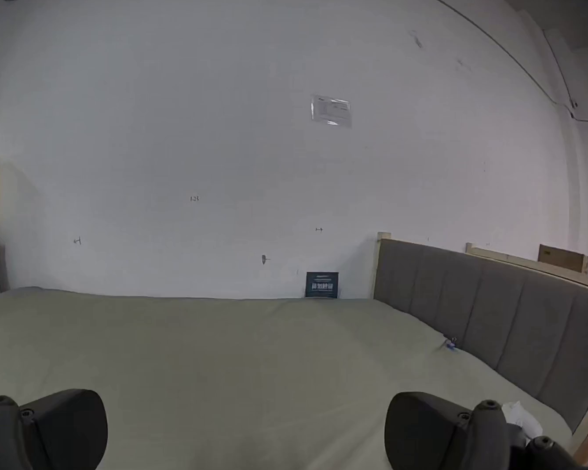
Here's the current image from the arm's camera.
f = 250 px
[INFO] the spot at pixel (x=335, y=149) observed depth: 127 centimeters
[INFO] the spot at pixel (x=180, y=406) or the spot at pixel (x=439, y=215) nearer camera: the spot at pixel (x=180, y=406)
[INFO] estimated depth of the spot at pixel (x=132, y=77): 97 centimeters
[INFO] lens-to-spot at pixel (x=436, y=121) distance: 144 centimeters
